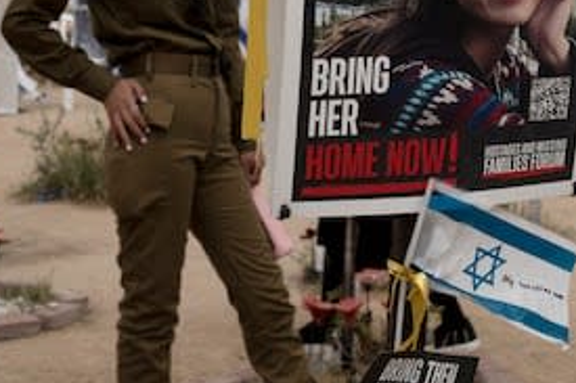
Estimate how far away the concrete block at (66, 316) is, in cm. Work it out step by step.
Edges: (41, 320), (87, 305)
Real size ≈ 21.2 cm
Apparent size = √((87 - 41)² + (320 - 305)²) = 48 px
Focal length ≈ 1380 px
Distance from the camera = focal length × real size / apparent size = 1380 × 21.2 / 48 = 609.5 cm
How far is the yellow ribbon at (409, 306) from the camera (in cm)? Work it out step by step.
Edges: (406, 265), (406, 352)
Real size ≈ 15.3 cm
Apparent size = 352 - 265 = 87 px
Distance from the camera = focal length × real size / apparent size = 1380 × 15.3 / 87 = 242.7 cm
